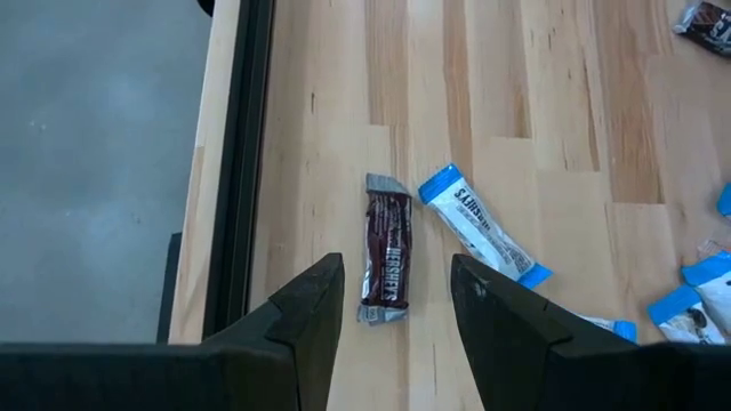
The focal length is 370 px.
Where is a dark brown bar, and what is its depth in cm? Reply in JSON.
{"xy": [386, 248], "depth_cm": 22.0}
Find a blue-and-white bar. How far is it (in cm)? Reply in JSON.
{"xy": [482, 224], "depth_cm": 22.1}
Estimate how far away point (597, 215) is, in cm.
24.4
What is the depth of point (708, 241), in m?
0.244
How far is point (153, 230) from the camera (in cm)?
107.1
